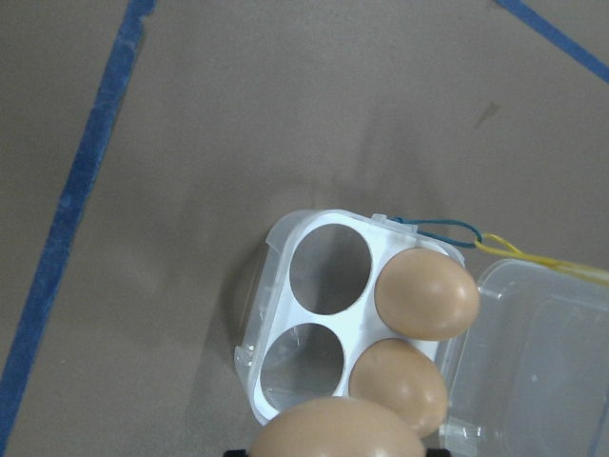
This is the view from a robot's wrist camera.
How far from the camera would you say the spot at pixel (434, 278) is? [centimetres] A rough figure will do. 20 cm
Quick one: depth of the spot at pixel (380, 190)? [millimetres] 246 mm
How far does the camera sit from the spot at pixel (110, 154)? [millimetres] 191 mm
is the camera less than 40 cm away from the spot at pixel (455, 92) yep
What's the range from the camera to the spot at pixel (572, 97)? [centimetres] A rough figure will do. 30 cm
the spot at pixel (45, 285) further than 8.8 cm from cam yep
